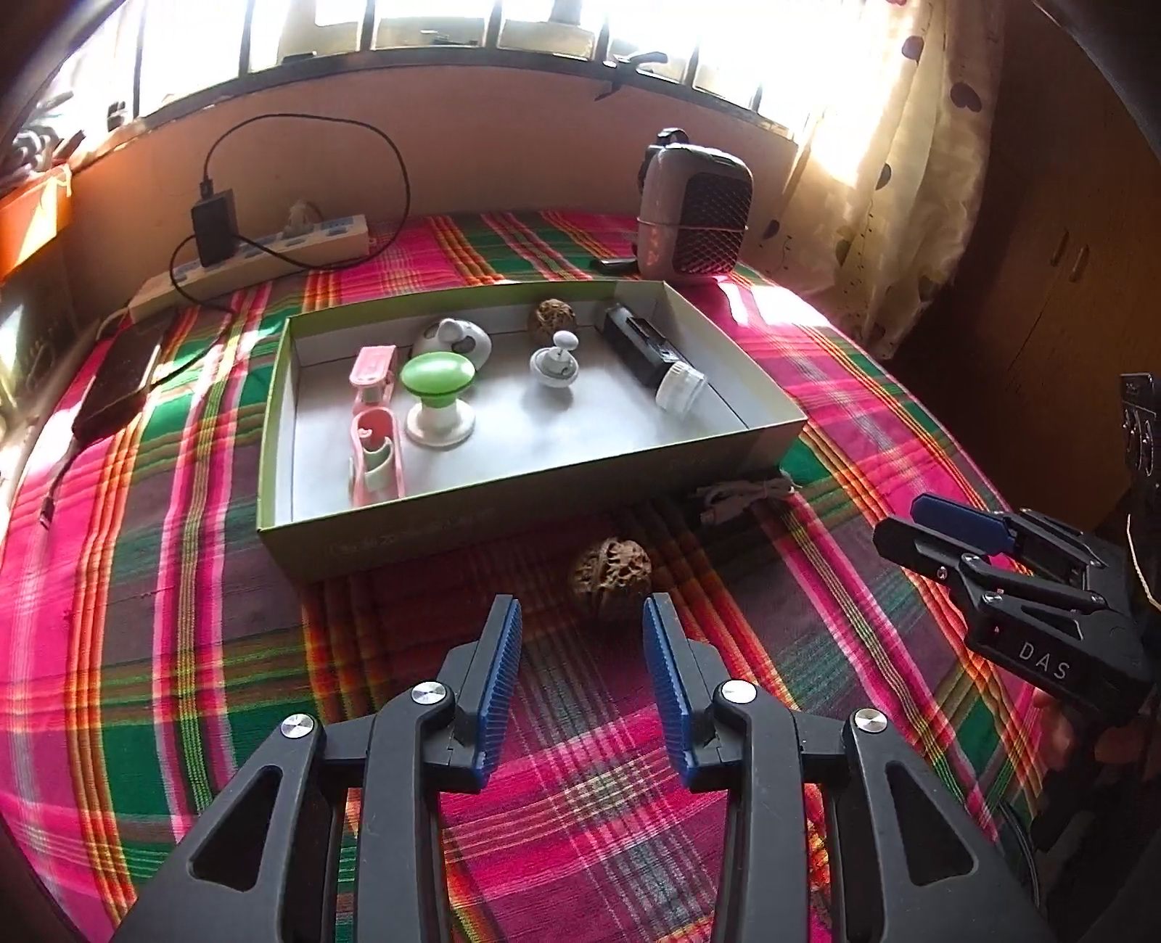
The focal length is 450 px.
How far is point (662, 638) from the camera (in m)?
0.097
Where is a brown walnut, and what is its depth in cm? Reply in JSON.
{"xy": [554, 317], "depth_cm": 23.7}
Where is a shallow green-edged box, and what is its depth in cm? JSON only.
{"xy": [507, 508], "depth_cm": 15.4}
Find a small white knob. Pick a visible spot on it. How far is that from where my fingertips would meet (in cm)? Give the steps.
Where the fingertips would meet: pixel (579, 609), depth: about 13.1 cm
Small white knob: pixel (554, 362), depth: about 22.0 cm
Forward = object depth - fingertip depth = 22.0 - 13.1 = 8.9 cm
Right of the fingertips: about -1.3 cm
Down from the fingertips: about -10.1 cm
Distance = sqrt(forward^2 + right^2 + down^2) = sqrt(8.9^2 + (-1.3)^2 + (-10.1)^2) = 13.5 cm
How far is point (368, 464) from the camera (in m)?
0.165
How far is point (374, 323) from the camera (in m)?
0.217
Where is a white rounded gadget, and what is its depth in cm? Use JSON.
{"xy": [454, 336], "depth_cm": 21.4}
